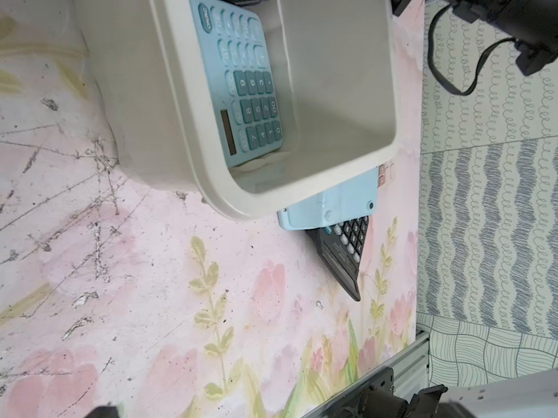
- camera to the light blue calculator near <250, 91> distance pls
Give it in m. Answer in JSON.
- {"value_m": 0.301}
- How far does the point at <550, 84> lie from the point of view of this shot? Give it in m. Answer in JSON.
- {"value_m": 0.640}
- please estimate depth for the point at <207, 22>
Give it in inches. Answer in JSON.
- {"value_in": 10.6}
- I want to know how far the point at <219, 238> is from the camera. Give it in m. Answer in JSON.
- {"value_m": 0.332}
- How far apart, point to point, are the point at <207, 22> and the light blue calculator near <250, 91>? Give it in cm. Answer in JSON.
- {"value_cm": 5.9}
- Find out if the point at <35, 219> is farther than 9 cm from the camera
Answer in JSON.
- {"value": true}
